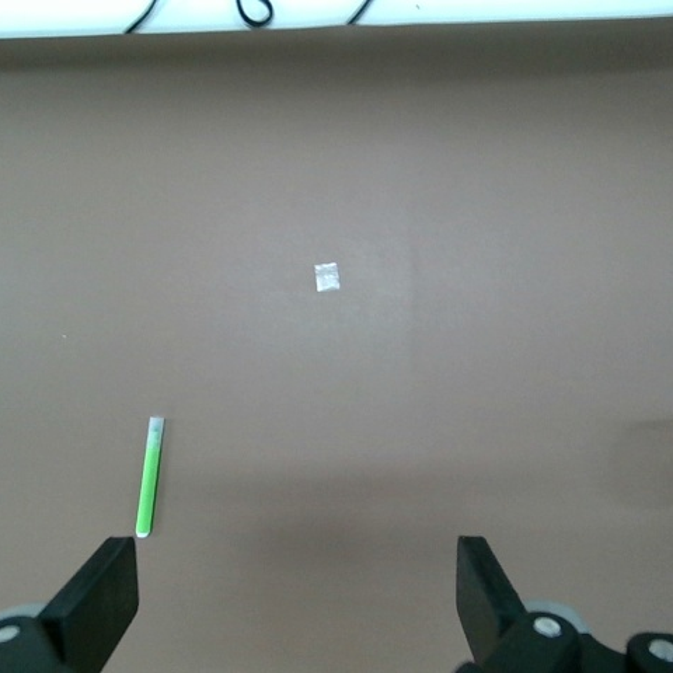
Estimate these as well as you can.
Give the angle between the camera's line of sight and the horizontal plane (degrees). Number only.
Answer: 87
